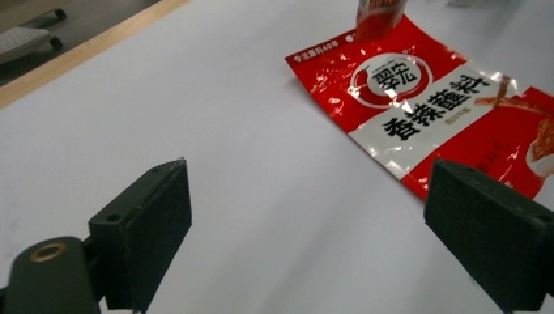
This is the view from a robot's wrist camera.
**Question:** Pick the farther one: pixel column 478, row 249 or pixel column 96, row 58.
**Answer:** Pixel column 96, row 58.

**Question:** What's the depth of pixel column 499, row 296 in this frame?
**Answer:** 2.8 inches.

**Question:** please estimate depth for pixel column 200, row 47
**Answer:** 13.5 inches.

